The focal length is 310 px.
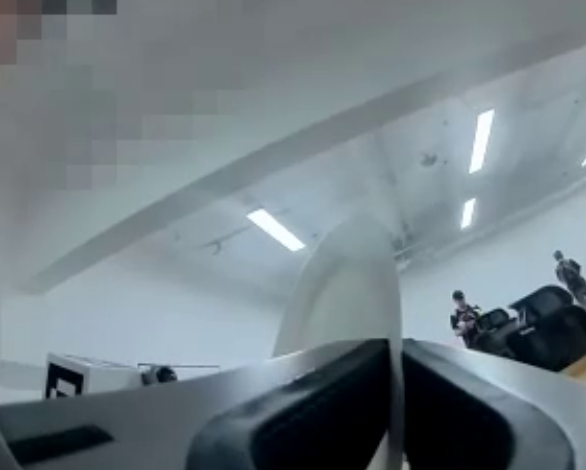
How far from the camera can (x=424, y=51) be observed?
1377mm

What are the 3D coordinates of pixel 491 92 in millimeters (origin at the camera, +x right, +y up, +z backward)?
(2539, 1875, -3309)

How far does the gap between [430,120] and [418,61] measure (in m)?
2.488

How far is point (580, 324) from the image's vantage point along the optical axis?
94.8 cm

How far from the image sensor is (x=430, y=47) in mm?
1372

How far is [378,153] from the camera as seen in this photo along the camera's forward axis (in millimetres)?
3848

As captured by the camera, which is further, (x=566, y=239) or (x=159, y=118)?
(x=566, y=239)

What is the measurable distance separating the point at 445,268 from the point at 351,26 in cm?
537.1

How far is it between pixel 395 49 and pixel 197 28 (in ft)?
5.191

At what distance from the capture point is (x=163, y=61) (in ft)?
7.309

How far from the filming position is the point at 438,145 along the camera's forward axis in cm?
398.2

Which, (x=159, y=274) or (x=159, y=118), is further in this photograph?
(x=159, y=274)

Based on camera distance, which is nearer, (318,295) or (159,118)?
(318,295)

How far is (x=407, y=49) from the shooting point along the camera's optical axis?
1.426 metres

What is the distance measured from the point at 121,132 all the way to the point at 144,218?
0.724 metres

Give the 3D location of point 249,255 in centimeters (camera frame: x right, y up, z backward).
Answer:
(-65.8, -31.3, -493.3)

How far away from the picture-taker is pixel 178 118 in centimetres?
191.5

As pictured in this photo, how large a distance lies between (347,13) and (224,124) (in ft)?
3.426

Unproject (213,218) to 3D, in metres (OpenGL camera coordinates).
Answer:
(-0.970, 0.193, -4.000)

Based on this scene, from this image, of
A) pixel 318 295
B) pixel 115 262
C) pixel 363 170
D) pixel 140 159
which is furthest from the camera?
pixel 363 170

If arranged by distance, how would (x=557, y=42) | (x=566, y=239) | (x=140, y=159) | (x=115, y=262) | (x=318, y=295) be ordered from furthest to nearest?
(x=566, y=239) → (x=115, y=262) → (x=140, y=159) → (x=557, y=42) → (x=318, y=295)

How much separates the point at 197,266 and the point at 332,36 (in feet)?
12.198

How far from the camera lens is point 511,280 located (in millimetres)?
5107
